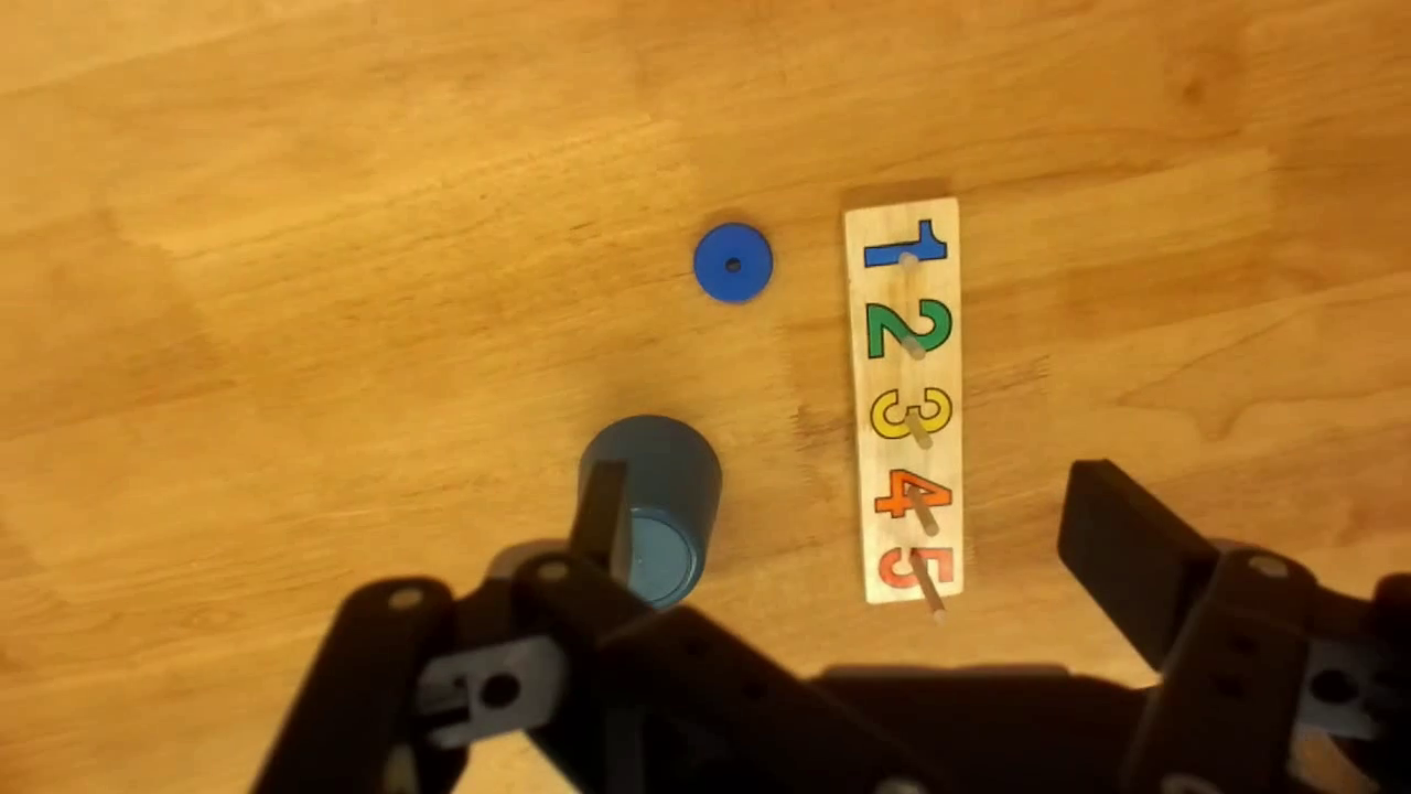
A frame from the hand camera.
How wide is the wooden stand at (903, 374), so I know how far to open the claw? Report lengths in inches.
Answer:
The wooden stand at (903, 374): about 2.2 in.
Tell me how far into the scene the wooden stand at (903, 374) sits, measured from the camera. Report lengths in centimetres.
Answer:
That's 41.2 cm.
